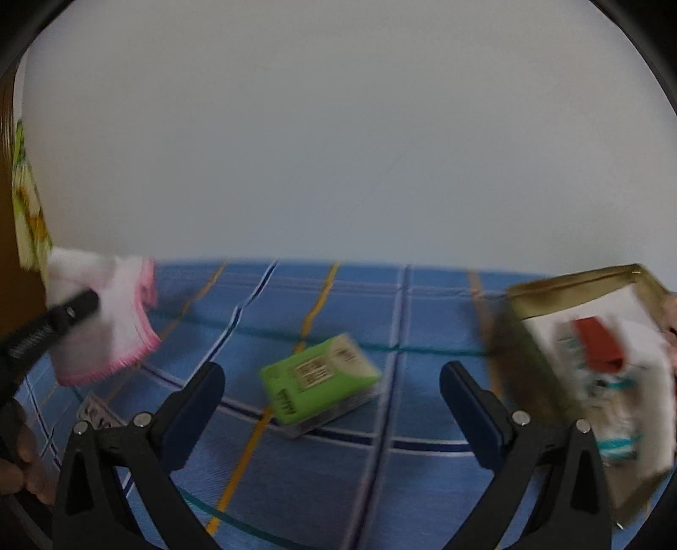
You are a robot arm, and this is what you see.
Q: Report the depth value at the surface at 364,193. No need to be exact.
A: Relative to the camera, the surface at 364,193 sits at a depth of 0.29 meters.
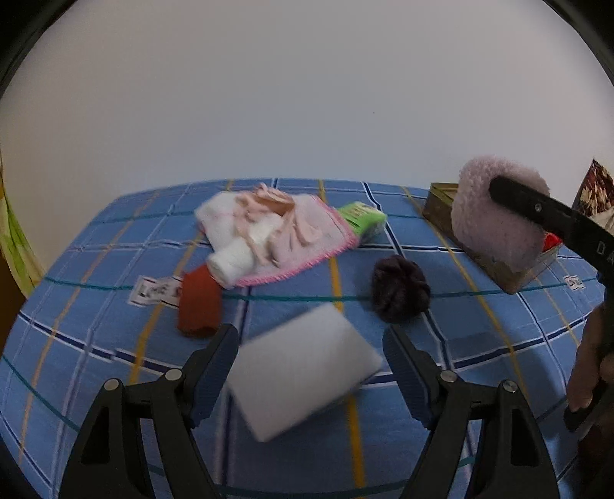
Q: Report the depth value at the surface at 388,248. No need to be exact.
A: Relative to the camera, the surface at 388,248 sits at a depth of 0.27 meters.
